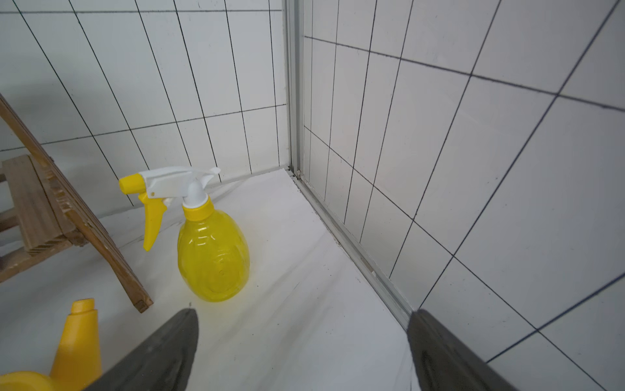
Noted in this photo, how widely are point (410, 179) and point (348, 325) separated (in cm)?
19.6

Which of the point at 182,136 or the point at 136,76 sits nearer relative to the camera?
the point at 136,76

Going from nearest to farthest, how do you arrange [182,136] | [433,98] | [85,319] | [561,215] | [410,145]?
1. [561,215]
2. [85,319]
3. [433,98]
4. [410,145]
5. [182,136]

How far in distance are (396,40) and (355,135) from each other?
13.4 centimetres

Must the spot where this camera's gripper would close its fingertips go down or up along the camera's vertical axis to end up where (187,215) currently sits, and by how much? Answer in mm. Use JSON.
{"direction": "up", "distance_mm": 30}

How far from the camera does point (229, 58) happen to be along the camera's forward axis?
41.2 cm

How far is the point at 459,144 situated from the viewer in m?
0.221

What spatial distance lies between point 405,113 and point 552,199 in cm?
15.5

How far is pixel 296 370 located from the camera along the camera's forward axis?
24.9cm

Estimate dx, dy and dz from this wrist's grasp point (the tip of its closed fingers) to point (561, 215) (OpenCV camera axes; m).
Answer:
(0.197, -0.036, 0.072)

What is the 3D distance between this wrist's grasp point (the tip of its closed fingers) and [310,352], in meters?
0.208

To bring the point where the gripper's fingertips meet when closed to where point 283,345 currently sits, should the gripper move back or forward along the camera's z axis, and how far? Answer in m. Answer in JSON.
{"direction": "forward", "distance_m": 0.173}

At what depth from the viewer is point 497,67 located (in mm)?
179

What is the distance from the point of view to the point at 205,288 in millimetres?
275

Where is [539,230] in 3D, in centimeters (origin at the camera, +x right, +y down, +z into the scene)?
(19.6, 2.6, 18.0)

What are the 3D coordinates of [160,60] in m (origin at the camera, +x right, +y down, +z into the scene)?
(-0.243, -0.214, 0.370)

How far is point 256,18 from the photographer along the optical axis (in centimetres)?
39.5

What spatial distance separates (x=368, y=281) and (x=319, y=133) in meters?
0.279

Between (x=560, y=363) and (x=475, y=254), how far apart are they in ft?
0.334

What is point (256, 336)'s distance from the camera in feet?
0.900

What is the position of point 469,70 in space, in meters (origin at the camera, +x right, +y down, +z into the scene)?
(0.150, -0.105, 0.197)

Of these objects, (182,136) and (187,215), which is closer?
(187,215)

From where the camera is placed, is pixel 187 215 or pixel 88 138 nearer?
pixel 187 215

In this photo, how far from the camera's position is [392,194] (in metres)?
0.322

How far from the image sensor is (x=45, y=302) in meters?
0.306

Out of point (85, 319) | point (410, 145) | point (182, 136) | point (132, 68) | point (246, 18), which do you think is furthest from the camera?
point (182, 136)

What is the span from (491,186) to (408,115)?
114 millimetres
